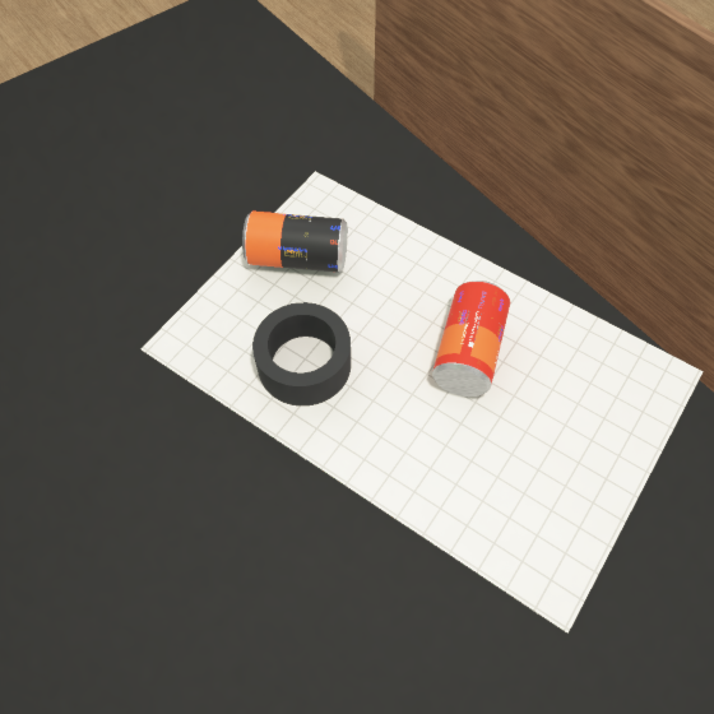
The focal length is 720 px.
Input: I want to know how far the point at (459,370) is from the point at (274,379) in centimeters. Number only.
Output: 19.9
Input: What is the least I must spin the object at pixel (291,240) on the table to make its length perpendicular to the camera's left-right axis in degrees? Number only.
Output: 83
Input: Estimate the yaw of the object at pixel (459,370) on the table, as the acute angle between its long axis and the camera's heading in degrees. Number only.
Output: 17
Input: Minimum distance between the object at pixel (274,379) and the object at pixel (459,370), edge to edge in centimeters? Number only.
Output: 9.4
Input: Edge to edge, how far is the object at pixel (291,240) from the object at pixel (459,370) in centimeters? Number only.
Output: 14.1
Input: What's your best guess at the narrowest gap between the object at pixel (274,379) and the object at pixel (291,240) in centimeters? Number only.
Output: 6.6
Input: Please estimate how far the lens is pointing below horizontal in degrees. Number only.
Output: 60
